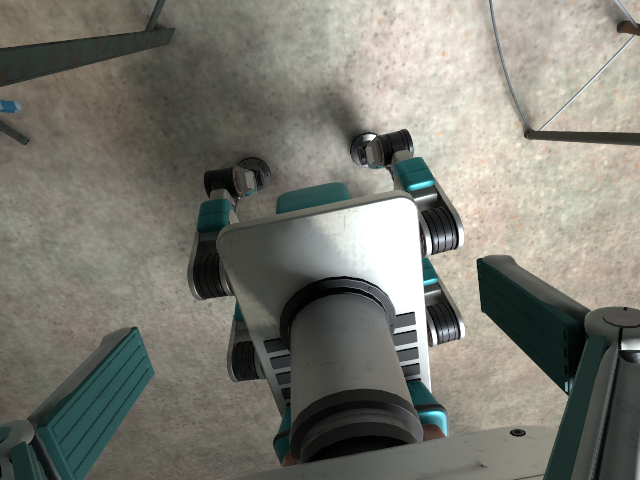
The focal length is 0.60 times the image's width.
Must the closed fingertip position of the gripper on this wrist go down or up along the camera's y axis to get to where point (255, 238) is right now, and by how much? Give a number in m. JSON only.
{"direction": "up", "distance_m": 0.035}

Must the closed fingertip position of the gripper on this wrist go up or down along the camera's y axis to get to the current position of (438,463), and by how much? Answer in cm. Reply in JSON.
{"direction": "down", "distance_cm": 14.3}

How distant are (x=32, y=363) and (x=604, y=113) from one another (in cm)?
199.2

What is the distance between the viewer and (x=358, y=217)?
57.1 cm

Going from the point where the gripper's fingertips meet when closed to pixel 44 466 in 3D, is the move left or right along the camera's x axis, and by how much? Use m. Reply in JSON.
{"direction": "left", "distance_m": 0.075}

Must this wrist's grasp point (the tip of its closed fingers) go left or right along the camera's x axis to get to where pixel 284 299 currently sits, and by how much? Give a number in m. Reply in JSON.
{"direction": "left", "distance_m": 0.053}

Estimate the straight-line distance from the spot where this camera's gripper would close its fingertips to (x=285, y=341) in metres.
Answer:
0.52

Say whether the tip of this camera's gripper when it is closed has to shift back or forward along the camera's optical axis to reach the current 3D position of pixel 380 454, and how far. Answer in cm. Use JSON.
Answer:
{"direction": "forward", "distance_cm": 17.0}

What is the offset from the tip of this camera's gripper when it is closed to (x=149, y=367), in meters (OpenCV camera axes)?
(-0.069, 0.022, 0.001)

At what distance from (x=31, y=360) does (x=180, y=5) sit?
50.53 inches

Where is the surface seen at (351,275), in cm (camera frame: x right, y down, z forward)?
(5.0, 5.6, 62.1)

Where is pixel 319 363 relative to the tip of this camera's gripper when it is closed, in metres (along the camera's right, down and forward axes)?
(0.004, 0.124, 0.333)

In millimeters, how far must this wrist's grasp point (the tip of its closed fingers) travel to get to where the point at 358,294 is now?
449

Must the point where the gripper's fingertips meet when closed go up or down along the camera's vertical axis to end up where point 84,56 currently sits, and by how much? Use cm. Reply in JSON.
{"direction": "up", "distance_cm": 28.0}

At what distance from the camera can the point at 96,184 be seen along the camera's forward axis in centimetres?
109.0

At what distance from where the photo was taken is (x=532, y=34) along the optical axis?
97.8 cm

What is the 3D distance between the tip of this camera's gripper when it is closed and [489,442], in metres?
0.25

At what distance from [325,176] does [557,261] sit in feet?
2.80

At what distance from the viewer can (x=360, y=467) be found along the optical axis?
1.072ft

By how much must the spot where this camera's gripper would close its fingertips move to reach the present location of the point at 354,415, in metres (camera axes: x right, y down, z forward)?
(0.042, 0.162, 0.268)
